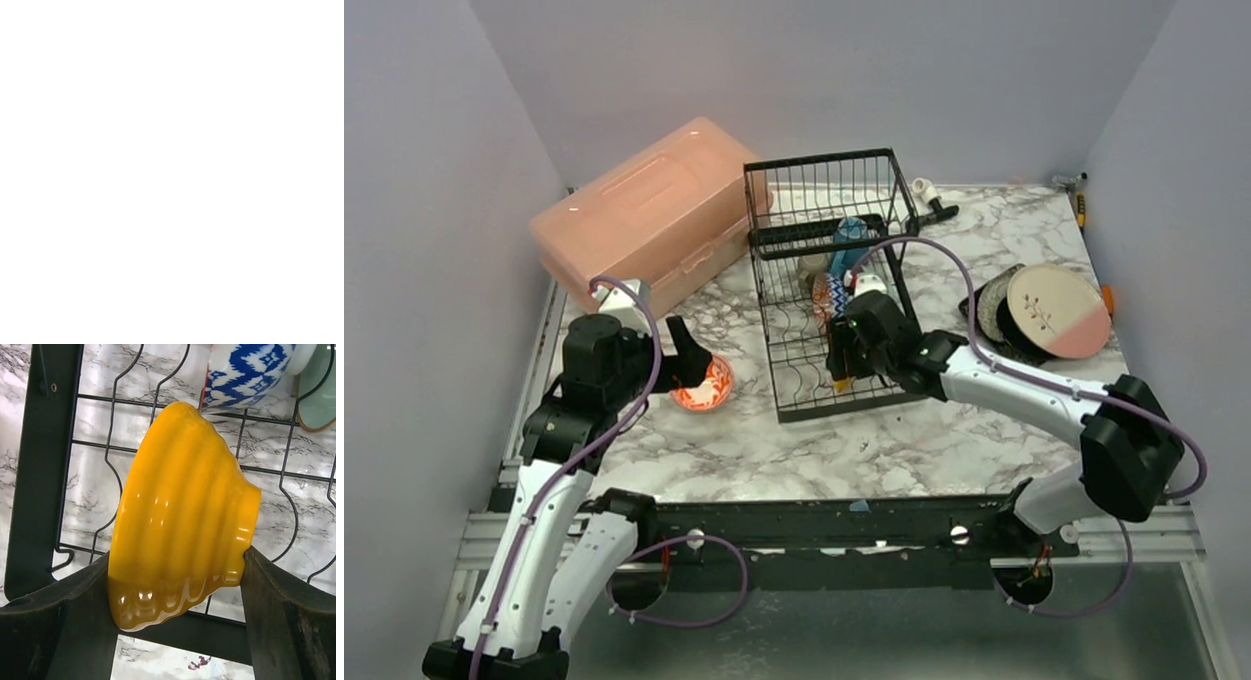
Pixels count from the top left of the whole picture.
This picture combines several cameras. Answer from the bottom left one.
Nearer to camera: the yellow ribbed bowl at (180, 505), or the blue-patterned bowl at (250, 373)?
The yellow ribbed bowl sits closer.

Length of the yellow ribbed bowl at (180, 505) (longest side) (m)? No need to be exact.
I'd guess 0.09 metres.

